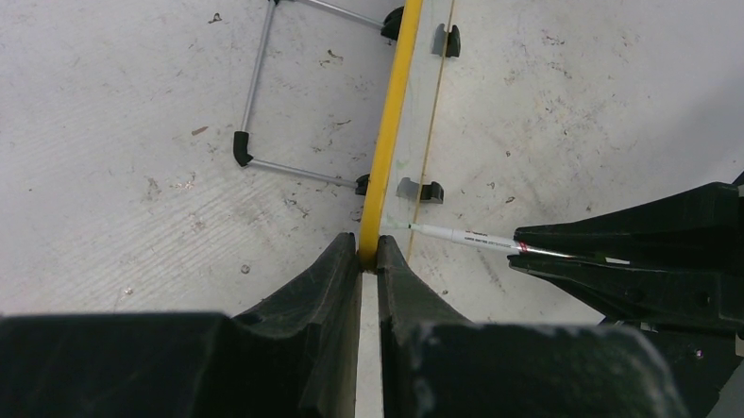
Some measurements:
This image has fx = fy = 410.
Prompt: distance gripper fingertips→the marker (inches)? Leave out the unit.
Response: 5.7

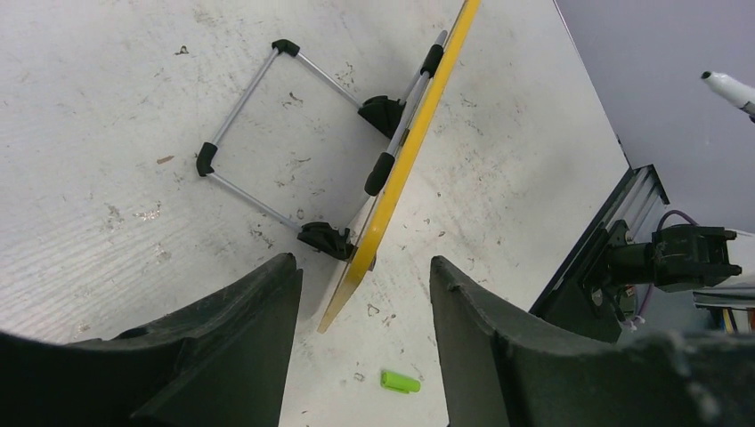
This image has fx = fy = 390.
Prompt: distance gripper fingertips→the white marker near (725,84) (inches)? Leave out the unit.
Response: 7.4

